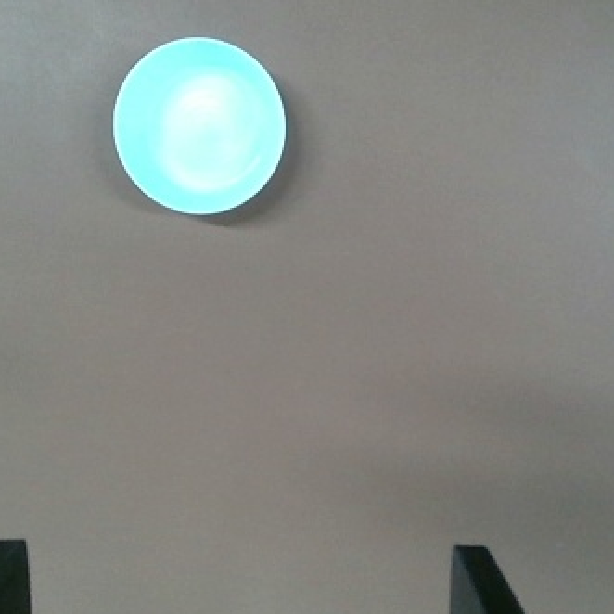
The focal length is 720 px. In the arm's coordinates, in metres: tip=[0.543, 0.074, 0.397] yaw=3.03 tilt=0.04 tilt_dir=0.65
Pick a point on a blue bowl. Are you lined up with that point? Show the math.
Blue bowl: at (199, 125)
Going straight down, the gripper lands at: (291, 301)
Gap right in the image ≈ -0.066 m
Gap up in the image ≈ 0.133 m
Image right, in the arm's axes = (cos(yaw), sin(yaw)) = (cos(3.03), sin(3.03)) = (-0.994, 0.111)
Image up, in the arm's axes = (-sin(yaw), cos(yaw)) = (-0.111, -0.994)
Move = gap right × image right + gap up × image up = -0.066 × (-0.994, 0.111) + 0.133 × (-0.111, -0.994) = (0.051, -0.140) m
Target = tip + move = (0.543, 0.074) + (0.051, -0.140) = (0.594, -0.066) m
Distance to move = √(0.051² + (-0.140)²) = 0.149 m
Lined up (within 0.02 m)? 0.149 ≥ 0.02, so no
